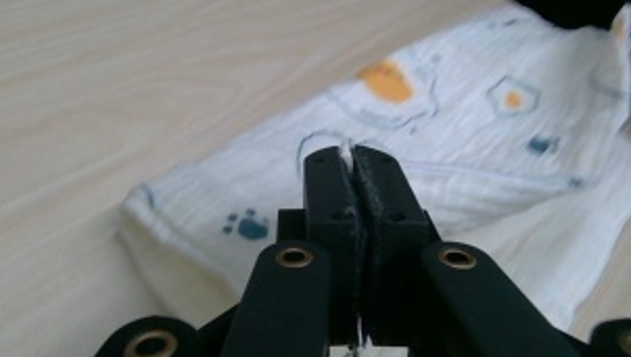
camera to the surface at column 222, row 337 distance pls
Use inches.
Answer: 2.5
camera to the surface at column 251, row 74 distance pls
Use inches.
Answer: 9.6
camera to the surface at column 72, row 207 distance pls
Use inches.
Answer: 6.8
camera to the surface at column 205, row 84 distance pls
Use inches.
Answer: 9.0
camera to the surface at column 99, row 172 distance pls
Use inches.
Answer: 7.3
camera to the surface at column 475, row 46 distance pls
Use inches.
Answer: 11.4
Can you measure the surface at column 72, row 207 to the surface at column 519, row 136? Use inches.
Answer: 8.8
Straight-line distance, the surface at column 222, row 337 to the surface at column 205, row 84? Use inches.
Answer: 7.3
